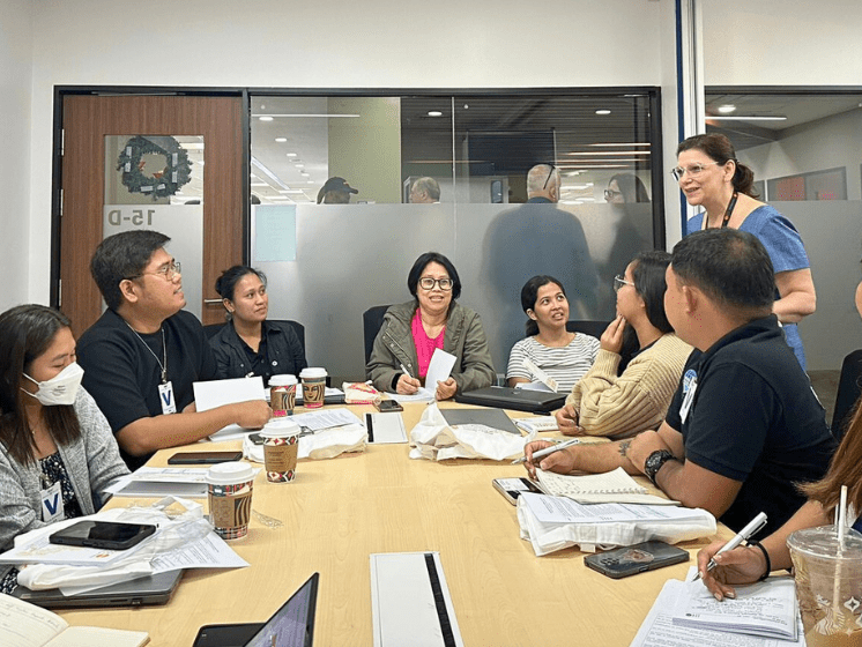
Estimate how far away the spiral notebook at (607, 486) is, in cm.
154.4
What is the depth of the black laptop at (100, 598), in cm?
108.7
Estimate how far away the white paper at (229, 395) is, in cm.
231.4
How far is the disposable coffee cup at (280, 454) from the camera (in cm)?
172.4
